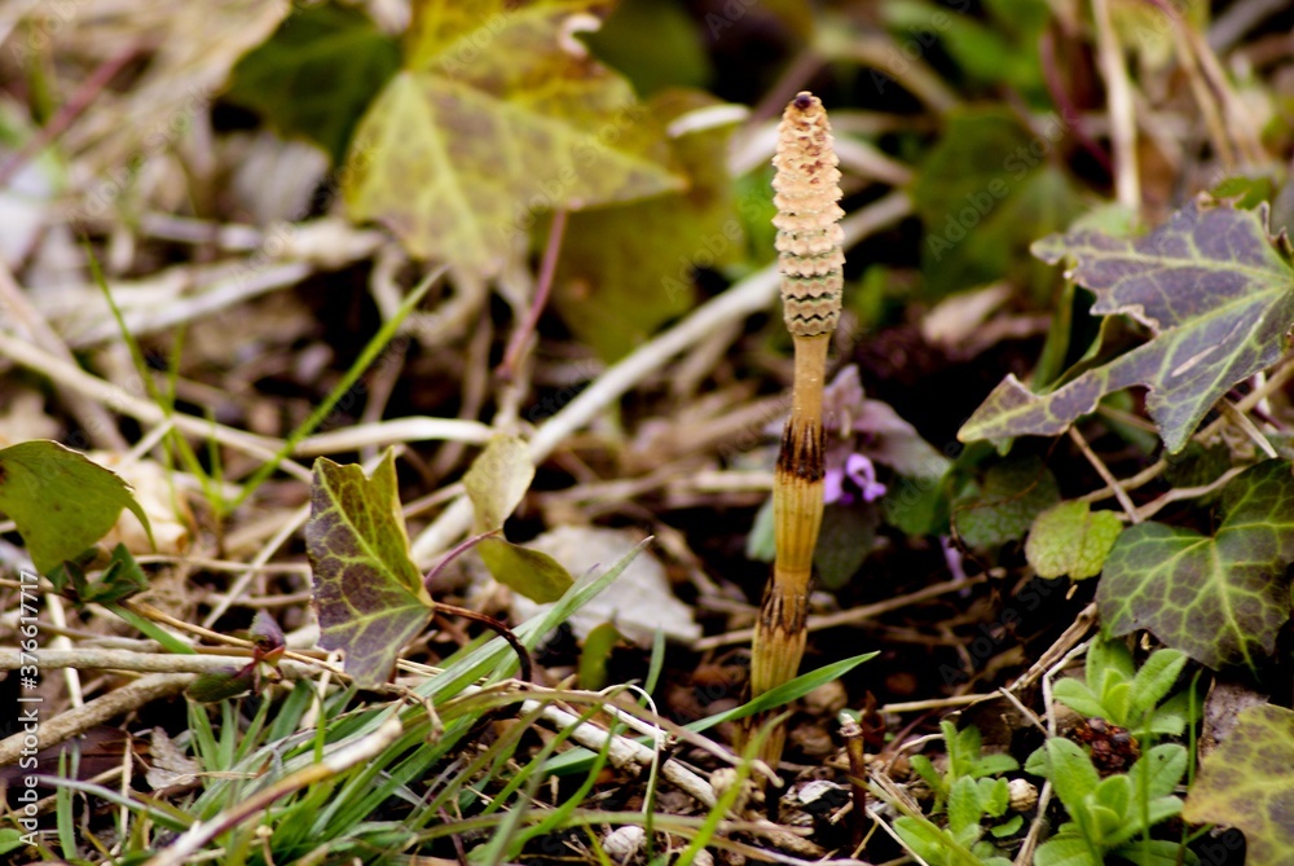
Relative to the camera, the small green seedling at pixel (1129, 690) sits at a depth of 33 cm.
